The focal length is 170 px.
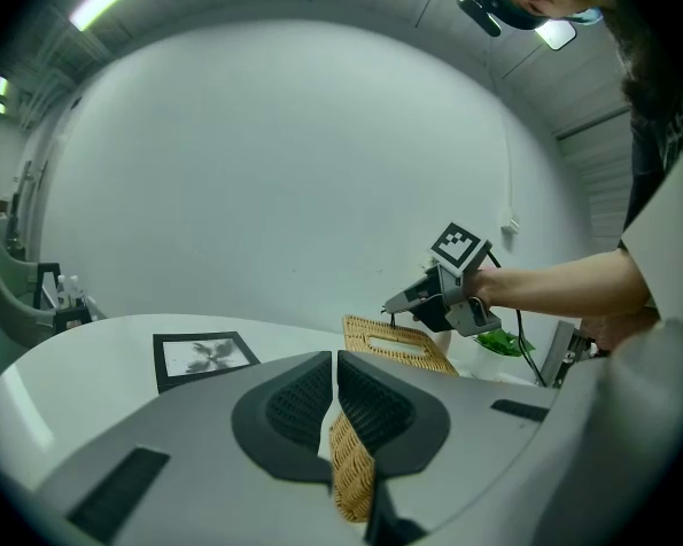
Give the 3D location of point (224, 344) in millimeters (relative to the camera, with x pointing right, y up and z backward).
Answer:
(-216, -135, -272)

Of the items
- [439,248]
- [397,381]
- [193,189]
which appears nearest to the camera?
[397,381]

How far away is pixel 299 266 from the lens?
1.647ft

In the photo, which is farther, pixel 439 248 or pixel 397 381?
pixel 439 248

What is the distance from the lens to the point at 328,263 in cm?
51.3

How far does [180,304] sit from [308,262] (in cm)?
47.1

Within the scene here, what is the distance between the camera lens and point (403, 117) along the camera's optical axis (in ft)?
1.654

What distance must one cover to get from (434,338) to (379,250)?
29.9 cm

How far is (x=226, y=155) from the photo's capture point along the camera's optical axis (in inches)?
17.30

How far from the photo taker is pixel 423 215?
0.543 metres

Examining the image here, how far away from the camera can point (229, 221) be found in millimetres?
462

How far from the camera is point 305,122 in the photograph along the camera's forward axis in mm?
463

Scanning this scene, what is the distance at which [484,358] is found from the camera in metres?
0.419

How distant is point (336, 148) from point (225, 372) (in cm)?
63.7

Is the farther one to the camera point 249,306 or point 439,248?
point 249,306

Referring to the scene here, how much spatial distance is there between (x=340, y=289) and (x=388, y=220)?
26.5 centimetres

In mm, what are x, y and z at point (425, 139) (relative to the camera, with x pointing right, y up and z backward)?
(322, 505, -523)

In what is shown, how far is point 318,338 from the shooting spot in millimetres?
451

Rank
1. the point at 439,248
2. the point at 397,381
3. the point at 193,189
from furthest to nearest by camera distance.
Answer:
1. the point at 193,189
2. the point at 439,248
3. the point at 397,381

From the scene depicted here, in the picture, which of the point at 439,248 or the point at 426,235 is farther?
the point at 426,235

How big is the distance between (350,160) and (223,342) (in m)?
0.598

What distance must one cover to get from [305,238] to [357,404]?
18.31 inches

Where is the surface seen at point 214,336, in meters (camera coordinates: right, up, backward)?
(-0.244, -0.125, -0.278)
